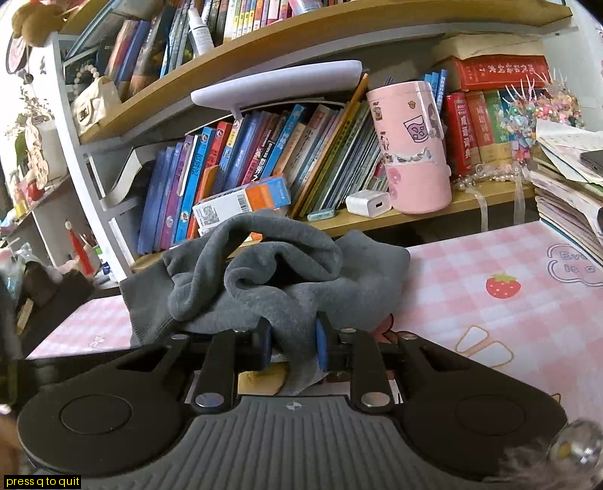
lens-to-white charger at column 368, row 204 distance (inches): 13.9
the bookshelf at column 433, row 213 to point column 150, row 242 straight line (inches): 20.6
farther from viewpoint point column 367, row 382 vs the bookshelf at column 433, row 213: bookshelf at column 433, row 213
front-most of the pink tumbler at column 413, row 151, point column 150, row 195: pink tumbler at column 413, row 151
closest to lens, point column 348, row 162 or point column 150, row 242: point column 348, row 162
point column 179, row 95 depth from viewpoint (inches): 15.9
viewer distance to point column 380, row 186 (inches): 15.5
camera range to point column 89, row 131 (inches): 15.0
